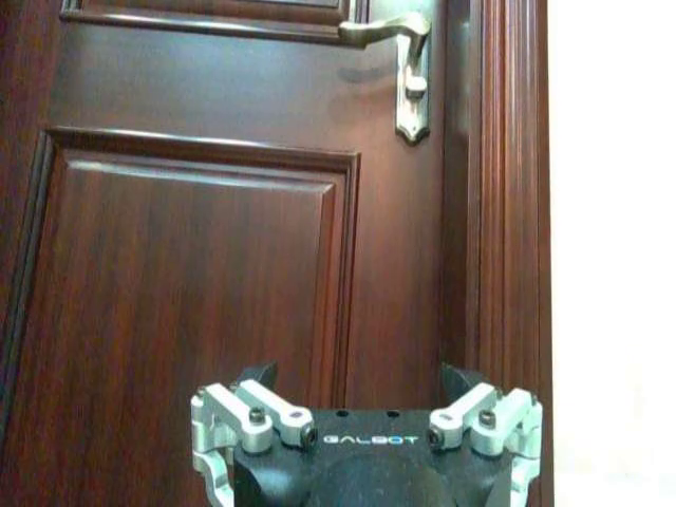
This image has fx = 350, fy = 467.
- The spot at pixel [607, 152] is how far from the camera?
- approx. 35.2 centimetres
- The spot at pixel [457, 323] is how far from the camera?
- approx. 36.9 centimetres
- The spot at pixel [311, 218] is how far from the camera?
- approx. 43.4 centimetres
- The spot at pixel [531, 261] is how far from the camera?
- approx. 32.9 centimetres
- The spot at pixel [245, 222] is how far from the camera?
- approx. 43.4 centimetres
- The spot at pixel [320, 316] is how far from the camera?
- approx. 42.1 centimetres
